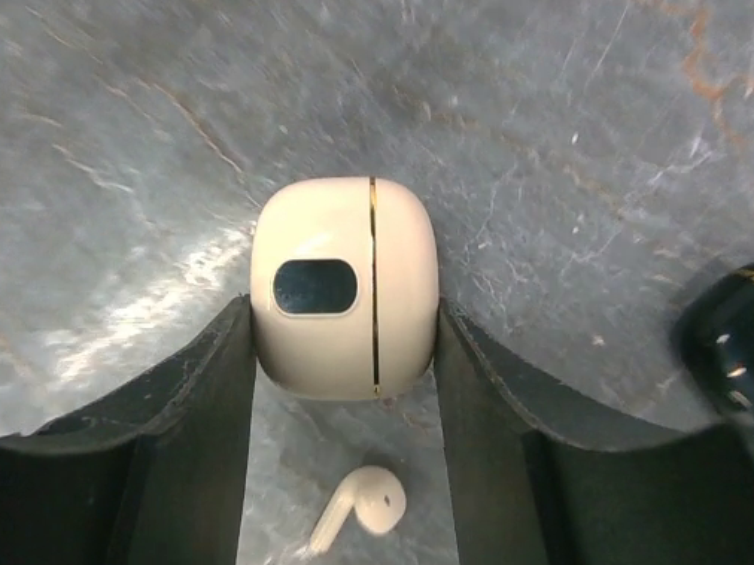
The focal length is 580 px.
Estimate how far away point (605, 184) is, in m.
0.18
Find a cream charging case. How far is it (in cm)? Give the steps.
Position in the image: (344, 266)
Edge pixels: (344, 178), (344, 400)
Span in the image = 400 - 178 = 222 px
Physical span ≈ 5.2 cm
Depth = focal length · physical span / span in the image = 580 · 5.2 / 222 = 13.6 cm
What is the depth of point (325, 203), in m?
0.14
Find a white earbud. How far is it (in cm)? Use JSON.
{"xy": [370, 489], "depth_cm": 16.0}
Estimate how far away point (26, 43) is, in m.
0.19
